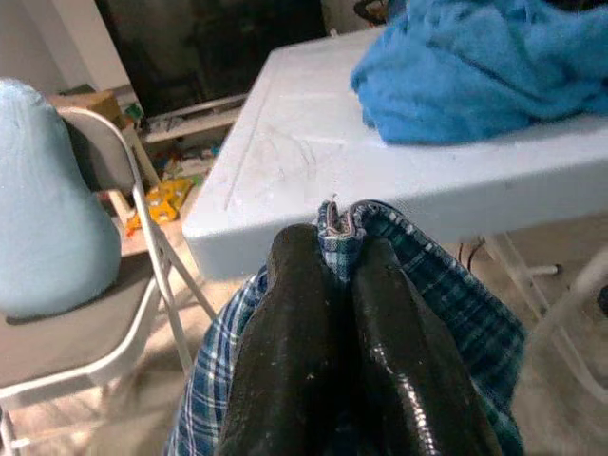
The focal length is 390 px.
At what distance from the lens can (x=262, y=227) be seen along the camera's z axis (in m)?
0.258

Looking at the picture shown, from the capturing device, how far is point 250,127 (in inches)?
16.84

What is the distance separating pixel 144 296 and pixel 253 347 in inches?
31.28

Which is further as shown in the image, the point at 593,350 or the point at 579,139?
the point at 593,350

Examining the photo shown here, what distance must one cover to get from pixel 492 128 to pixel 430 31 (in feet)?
0.261

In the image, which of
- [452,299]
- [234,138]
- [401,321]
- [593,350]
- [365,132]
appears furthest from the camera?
[593,350]

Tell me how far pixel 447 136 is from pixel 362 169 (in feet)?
0.216

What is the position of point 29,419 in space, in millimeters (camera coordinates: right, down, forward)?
(-792, 558, 1098)

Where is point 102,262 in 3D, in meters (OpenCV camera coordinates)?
(-0.417, 0.077, 0.783)

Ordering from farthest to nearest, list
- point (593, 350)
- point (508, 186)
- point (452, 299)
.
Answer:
point (593, 350) → point (508, 186) → point (452, 299)

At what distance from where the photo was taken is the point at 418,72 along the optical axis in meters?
0.274

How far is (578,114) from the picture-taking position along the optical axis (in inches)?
10.62

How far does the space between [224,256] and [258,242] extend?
2.8 cm

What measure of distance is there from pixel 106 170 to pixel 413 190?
29.72 inches

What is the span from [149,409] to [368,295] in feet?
3.832

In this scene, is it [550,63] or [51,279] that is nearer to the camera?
[550,63]

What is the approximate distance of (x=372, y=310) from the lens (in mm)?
65

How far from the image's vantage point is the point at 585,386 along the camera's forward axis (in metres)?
0.723

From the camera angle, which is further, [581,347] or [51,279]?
[581,347]

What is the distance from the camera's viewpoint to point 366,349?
61mm

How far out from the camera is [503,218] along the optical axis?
0.248 metres

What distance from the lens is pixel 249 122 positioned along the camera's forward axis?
451 millimetres

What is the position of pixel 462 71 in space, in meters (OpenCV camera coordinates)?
(0.102, -0.101, 0.251)
